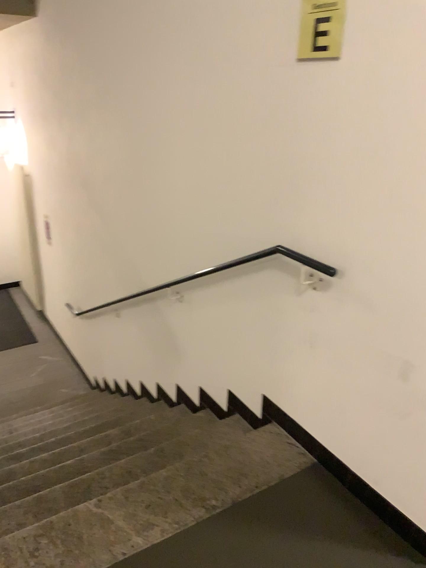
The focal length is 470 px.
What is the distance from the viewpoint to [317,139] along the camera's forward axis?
1732 mm

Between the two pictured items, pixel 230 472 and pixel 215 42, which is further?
pixel 215 42

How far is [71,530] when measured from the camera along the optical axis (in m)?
1.68

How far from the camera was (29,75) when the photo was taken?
4.63m

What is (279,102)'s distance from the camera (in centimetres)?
188

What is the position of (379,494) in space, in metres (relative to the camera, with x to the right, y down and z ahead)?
(0.62, 0.81, 1.75)

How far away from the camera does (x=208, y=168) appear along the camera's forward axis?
7.93ft

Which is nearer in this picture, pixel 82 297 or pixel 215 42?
pixel 215 42

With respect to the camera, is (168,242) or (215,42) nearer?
(215,42)

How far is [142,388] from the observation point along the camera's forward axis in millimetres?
3719

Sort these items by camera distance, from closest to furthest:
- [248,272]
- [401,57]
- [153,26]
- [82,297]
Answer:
[401,57], [248,272], [153,26], [82,297]

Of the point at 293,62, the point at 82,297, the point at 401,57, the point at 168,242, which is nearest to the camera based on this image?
the point at 401,57

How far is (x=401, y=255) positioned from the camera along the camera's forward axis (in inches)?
59.4

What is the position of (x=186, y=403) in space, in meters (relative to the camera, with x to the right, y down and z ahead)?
(-0.17, 0.82, 3.05)

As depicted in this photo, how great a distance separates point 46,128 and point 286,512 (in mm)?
4026

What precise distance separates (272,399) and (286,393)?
4.5 inches

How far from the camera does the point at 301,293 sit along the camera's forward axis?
1.97 metres

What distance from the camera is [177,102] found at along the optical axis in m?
2.58

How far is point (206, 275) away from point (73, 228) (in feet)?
6.97

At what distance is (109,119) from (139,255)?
105cm

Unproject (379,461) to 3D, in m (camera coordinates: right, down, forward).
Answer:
(0.61, 0.67, 1.73)

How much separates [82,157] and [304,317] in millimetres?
2639

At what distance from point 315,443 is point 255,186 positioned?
1.16 m
